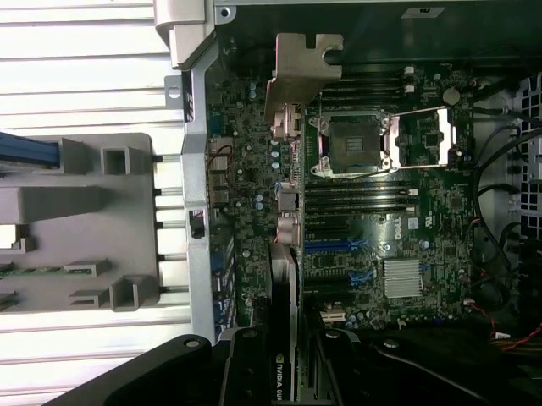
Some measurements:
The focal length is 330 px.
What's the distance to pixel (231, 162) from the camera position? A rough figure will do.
15 inches
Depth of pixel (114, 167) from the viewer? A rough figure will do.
14 inches
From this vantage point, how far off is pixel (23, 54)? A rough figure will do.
15 inches
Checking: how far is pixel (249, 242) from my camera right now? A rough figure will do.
15 inches
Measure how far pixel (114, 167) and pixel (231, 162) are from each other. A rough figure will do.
5 inches
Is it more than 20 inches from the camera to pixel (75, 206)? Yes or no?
no
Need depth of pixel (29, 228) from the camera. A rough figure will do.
15 inches
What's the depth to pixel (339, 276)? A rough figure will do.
15 inches
